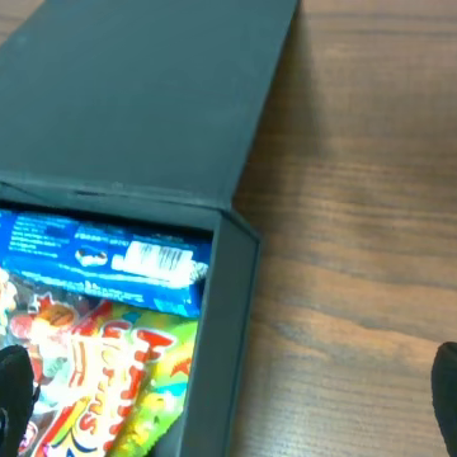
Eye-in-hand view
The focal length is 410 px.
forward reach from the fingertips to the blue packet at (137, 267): 11 centimetres
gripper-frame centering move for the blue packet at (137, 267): left by 5 centimetres; down by 4 centimetres
